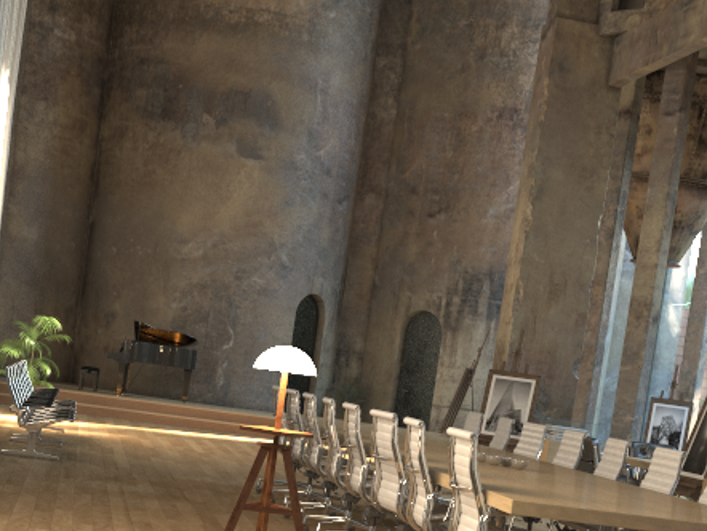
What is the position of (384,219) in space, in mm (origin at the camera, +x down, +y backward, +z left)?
(-859, -28089, -613)

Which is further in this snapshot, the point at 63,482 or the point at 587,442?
the point at 587,442

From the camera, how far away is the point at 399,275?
1080 inches

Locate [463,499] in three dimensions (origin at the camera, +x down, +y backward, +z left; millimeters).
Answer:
(1152, -6863, -542)

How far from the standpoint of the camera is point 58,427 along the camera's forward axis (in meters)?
18.4

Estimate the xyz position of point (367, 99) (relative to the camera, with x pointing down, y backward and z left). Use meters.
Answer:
(-3.12, -27.84, -0.26)

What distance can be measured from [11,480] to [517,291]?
33.4 ft

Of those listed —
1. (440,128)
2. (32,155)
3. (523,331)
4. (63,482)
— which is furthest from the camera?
(440,128)

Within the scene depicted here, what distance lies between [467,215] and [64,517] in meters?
18.2

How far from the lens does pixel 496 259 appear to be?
2663 cm

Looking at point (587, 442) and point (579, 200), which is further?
point (579, 200)

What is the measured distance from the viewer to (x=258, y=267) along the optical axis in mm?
25754

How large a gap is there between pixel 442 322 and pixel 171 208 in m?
5.45

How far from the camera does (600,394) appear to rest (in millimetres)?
28123

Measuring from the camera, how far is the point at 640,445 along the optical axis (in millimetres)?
17265

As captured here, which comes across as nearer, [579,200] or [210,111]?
[579,200]

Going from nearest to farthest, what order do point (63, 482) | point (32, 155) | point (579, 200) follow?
point (63, 482)
point (579, 200)
point (32, 155)

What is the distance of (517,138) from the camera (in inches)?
1055

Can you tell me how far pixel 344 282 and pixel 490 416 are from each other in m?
9.99

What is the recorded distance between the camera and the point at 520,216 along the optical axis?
20.2 meters

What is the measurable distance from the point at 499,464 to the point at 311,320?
17.8 meters

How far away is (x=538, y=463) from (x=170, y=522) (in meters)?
2.71

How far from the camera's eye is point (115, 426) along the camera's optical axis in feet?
67.3
